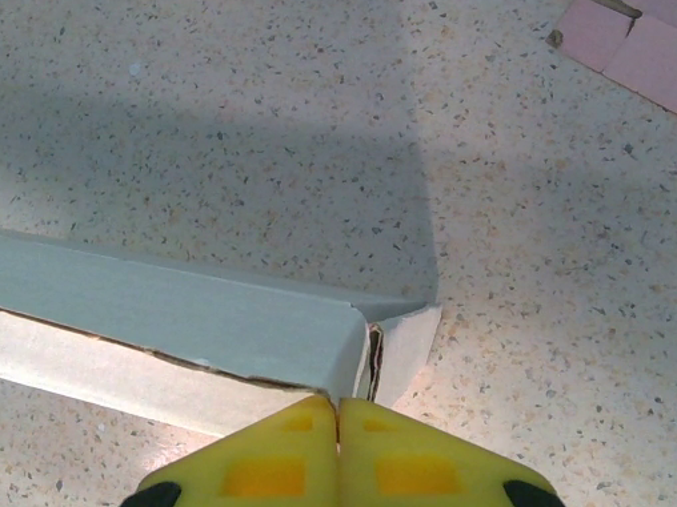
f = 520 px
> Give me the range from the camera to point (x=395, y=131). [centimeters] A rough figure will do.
24 centimeters
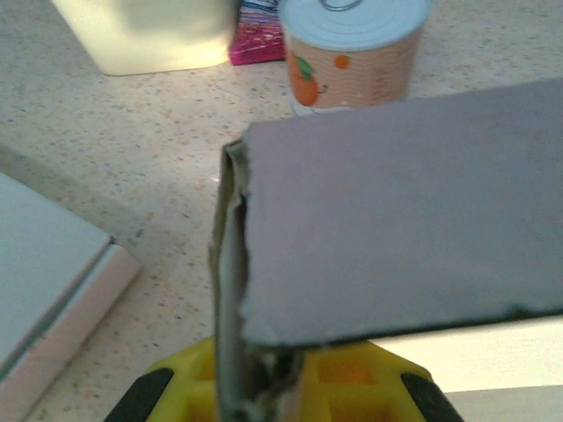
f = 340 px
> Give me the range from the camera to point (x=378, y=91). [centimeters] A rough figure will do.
18 centimeters
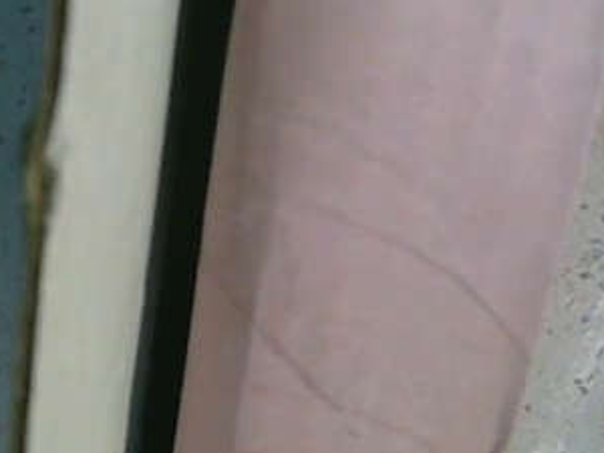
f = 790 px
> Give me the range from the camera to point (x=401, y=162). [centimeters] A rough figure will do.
6 centimeters
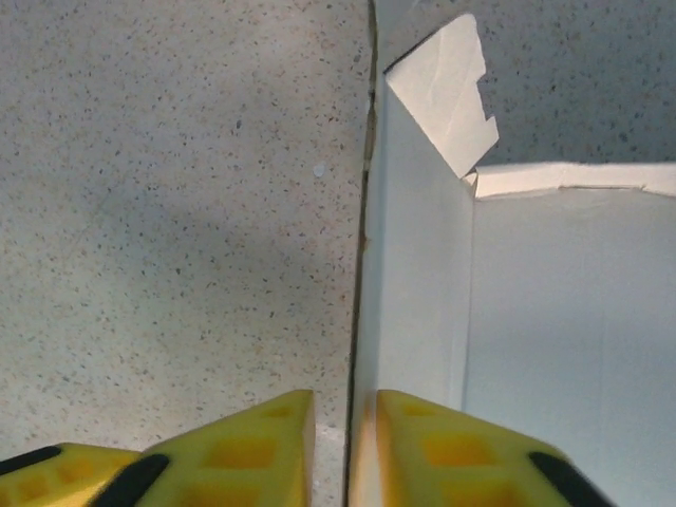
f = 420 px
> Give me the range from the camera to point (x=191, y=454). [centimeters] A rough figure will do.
6 centimeters
